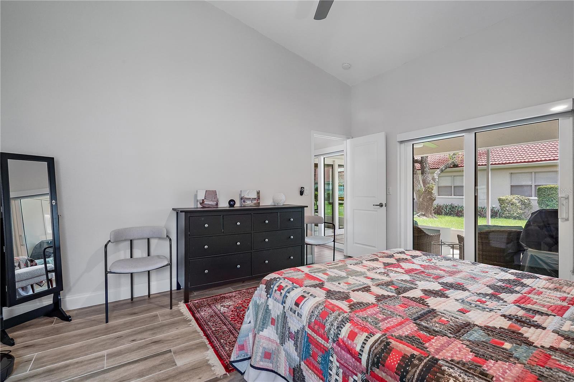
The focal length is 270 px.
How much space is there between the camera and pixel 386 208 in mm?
4191

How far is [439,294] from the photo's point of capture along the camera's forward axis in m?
1.38

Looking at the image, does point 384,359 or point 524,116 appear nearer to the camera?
point 384,359

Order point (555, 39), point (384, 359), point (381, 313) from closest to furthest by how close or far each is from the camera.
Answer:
point (384, 359) → point (381, 313) → point (555, 39)

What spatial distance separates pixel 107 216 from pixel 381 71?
14.0 feet

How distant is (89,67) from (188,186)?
1.57 metres

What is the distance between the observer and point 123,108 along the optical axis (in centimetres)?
296

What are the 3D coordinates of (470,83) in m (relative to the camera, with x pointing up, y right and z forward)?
(1.30, 2.23, 3.26)

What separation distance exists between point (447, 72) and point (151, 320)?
4.41 meters

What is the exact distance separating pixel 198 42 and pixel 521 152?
400 cm

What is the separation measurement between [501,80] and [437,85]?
2.37 feet

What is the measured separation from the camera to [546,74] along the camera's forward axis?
2.70 m

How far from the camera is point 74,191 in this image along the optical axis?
2730 mm

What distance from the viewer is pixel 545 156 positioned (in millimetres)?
2805

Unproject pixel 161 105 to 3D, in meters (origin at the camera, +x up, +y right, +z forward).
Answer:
(1.01, -1.48, 3.17)

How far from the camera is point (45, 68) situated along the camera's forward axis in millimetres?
2594

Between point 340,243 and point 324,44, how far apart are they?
3917 mm

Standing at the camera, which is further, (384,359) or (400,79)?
(400,79)

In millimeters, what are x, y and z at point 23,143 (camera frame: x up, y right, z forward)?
(447, -2460, 2510)

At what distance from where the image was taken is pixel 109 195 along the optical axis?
9.48ft

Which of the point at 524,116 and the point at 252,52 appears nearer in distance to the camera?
the point at 524,116

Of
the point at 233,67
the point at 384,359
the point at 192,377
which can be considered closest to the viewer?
the point at 384,359

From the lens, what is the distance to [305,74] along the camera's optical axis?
4355mm
